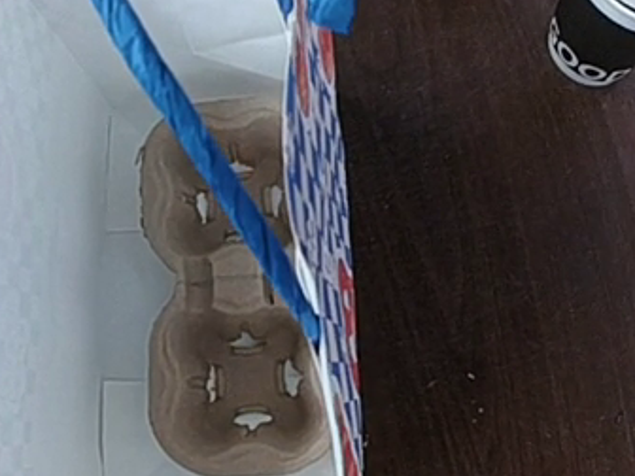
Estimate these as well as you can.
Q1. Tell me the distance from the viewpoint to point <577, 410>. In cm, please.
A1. 36.9 cm

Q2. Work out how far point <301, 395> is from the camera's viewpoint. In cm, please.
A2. 37.7 cm

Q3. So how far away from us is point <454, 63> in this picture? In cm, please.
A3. 42.4 cm

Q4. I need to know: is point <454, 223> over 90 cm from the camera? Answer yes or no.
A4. no

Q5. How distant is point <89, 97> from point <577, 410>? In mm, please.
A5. 363 mm

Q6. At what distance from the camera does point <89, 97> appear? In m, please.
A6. 0.380 m

